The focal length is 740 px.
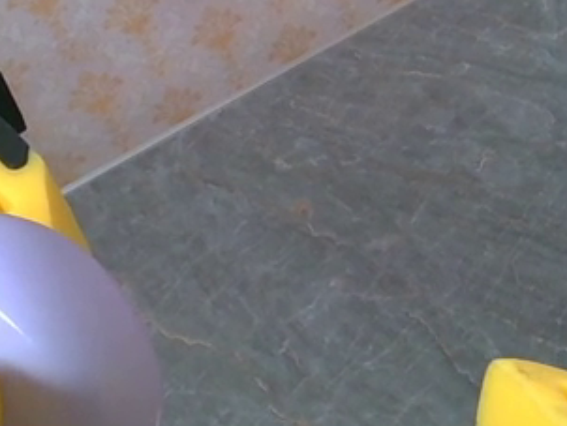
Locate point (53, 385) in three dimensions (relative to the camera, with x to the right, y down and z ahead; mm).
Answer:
(-29, 22, 95)

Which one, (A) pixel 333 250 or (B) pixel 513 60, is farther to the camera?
(B) pixel 513 60

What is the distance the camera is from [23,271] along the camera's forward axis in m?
0.098

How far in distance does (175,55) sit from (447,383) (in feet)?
1.457

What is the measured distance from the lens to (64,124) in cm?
73.3

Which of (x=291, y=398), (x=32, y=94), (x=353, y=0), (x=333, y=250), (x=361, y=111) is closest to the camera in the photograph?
(x=291, y=398)

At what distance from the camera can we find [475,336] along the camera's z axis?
462mm

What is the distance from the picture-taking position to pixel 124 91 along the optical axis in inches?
29.16

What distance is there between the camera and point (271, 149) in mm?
640

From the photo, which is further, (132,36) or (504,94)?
(132,36)

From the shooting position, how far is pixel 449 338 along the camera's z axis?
466 millimetres

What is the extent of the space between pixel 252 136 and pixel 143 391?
1.849ft

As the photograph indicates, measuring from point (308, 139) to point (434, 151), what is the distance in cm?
11.1

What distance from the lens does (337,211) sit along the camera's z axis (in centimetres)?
56.7

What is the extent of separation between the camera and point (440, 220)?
53.2 cm

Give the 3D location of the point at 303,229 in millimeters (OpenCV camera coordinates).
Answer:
(14, 11, 563)

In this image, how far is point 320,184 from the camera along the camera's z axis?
591mm

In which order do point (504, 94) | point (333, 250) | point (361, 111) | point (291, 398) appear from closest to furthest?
1. point (291, 398)
2. point (333, 250)
3. point (504, 94)
4. point (361, 111)

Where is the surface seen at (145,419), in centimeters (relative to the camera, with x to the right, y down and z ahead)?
(-1.9, 2.8, 10.5)

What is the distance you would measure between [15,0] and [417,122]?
0.375 m

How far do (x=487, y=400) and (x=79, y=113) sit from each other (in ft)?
2.261

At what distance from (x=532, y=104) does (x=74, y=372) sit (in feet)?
1.790

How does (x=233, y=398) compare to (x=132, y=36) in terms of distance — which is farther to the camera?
(x=132, y=36)
